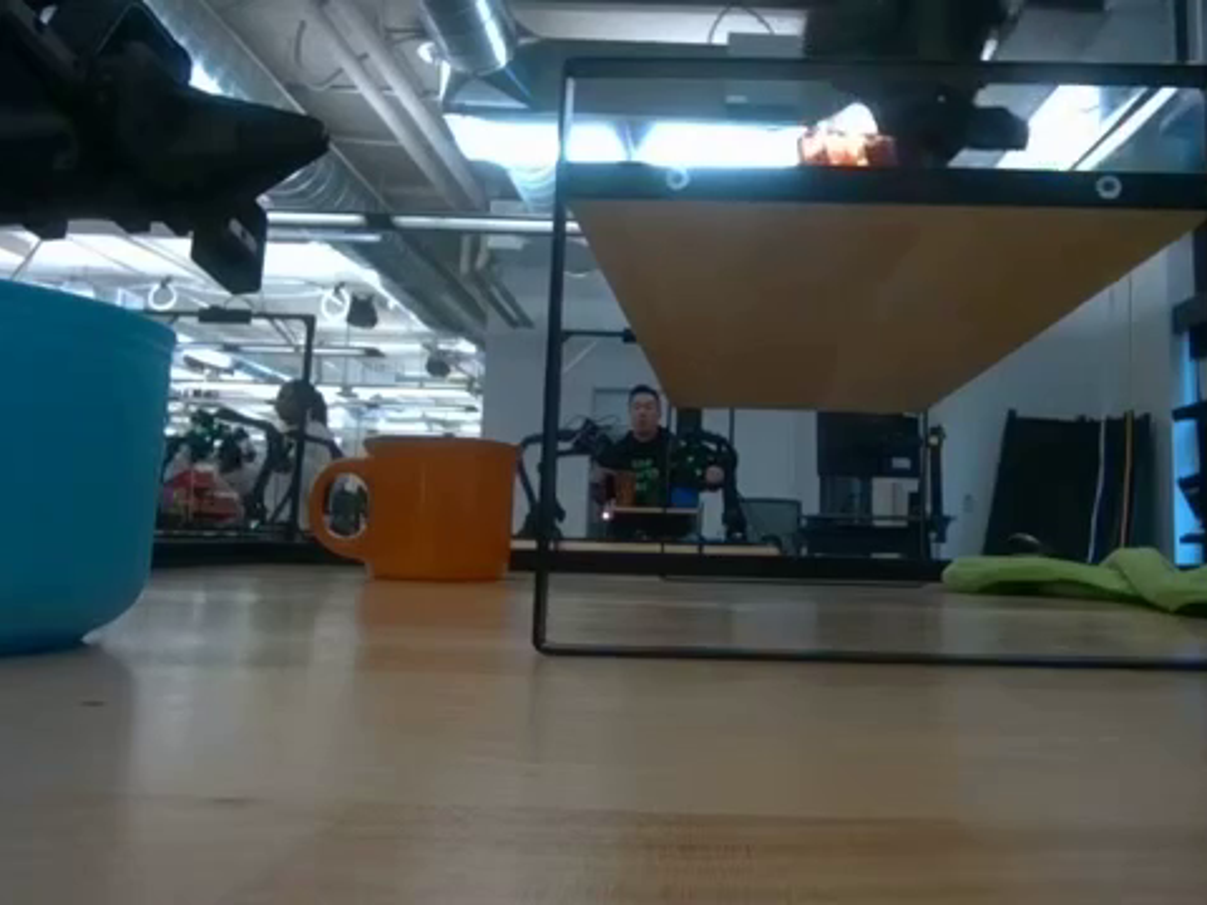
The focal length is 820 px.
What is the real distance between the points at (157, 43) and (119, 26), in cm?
2.3
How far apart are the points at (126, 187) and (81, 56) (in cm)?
5.7
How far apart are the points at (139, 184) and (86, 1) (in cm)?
9.0
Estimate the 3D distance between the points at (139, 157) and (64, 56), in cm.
4.3
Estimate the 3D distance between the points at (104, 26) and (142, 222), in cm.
8.9
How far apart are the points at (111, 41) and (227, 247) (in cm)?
10.8
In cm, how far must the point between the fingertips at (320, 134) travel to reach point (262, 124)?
2.4
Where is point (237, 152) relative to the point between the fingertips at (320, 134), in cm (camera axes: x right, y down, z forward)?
-2.9, 1.5, -1.7
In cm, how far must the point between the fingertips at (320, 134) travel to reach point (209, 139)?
4.6
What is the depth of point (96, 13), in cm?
38.4
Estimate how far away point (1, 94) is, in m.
0.31
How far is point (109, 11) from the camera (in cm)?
38.5
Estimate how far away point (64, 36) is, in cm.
38.0
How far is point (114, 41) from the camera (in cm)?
39.0
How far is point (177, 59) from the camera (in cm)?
42.7
